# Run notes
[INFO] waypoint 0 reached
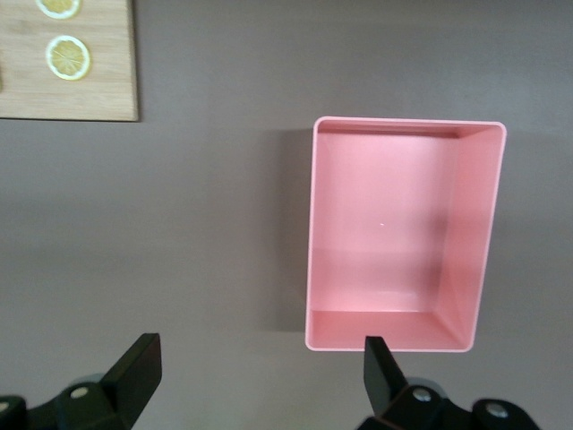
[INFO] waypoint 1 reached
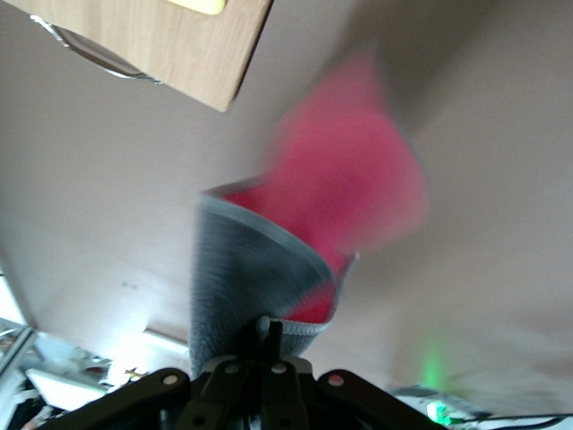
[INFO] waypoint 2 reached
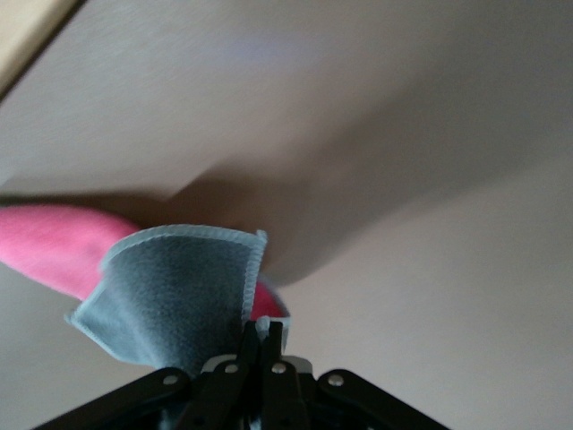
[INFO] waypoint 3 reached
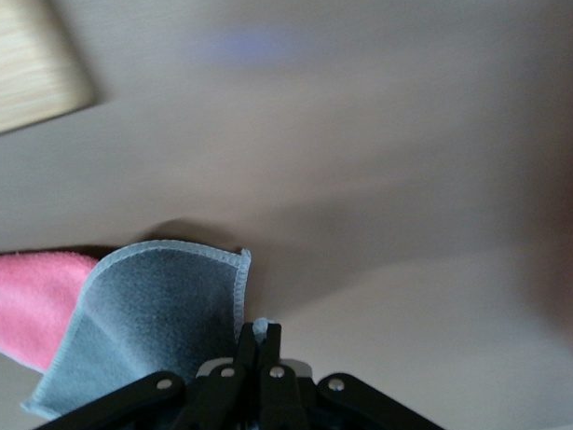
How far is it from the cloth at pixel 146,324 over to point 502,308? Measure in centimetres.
21.3 centimeters
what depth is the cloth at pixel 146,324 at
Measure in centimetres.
That's 16.1 centimeters.
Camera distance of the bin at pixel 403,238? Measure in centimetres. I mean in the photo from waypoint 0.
It's 56.1 centimeters away.
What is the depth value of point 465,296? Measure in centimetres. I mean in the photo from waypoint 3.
About 22.4 centimeters from the camera.
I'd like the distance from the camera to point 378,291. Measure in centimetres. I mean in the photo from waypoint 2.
Maybe 24.9 centimeters.
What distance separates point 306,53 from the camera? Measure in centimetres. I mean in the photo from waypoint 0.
49.9 centimeters.
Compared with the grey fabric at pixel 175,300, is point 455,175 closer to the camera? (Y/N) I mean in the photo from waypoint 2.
N.
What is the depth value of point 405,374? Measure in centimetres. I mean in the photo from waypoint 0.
It's 61.4 centimeters away.
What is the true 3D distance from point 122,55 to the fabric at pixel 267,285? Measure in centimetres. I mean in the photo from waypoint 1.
I get 25.5 centimeters.
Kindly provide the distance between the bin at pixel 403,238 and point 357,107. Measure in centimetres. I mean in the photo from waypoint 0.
They're about 21.9 centimeters apart.
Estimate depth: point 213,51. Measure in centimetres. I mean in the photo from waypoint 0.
Depth: 49.7 centimeters.
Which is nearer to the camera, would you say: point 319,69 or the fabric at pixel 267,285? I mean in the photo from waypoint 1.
The fabric at pixel 267,285 sits closer.
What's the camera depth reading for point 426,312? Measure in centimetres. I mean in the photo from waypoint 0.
It's 58.7 centimeters away.
